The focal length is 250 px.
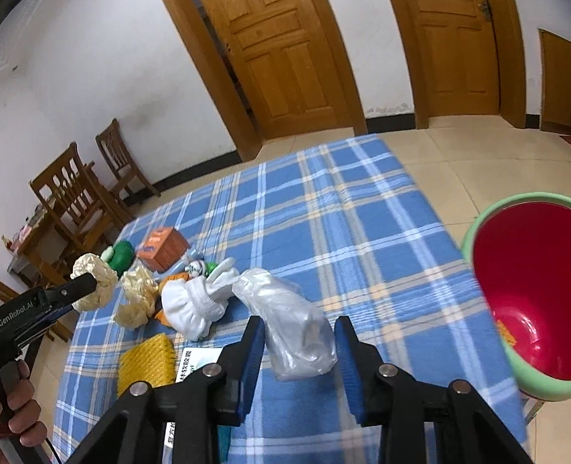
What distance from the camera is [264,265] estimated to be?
0.25 meters

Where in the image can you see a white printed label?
(199, 360)

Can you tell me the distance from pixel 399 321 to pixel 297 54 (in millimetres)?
1927

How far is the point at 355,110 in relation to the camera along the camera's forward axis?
1.53 metres

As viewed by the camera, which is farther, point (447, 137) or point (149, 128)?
point (149, 128)

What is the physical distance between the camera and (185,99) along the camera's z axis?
1.63 meters

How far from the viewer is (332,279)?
205 mm

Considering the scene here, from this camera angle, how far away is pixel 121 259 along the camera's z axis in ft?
1.16

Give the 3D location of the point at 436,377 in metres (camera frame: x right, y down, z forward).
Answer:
(0.094, 0.088, 0.117)

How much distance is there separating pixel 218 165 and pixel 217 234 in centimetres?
187.2

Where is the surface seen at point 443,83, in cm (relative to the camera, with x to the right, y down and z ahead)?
(114.5, -116.1, 137.6)

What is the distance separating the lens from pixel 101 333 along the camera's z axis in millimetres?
274

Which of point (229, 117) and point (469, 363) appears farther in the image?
point (229, 117)

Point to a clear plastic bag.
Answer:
[293, 323]

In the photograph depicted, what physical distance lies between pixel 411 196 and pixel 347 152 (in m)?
0.15

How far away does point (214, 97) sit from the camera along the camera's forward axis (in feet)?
5.29

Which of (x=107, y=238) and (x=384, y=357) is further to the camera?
(x=107, y=238)

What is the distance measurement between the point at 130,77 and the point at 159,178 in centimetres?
104.6

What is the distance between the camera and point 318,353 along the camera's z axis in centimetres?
10.8
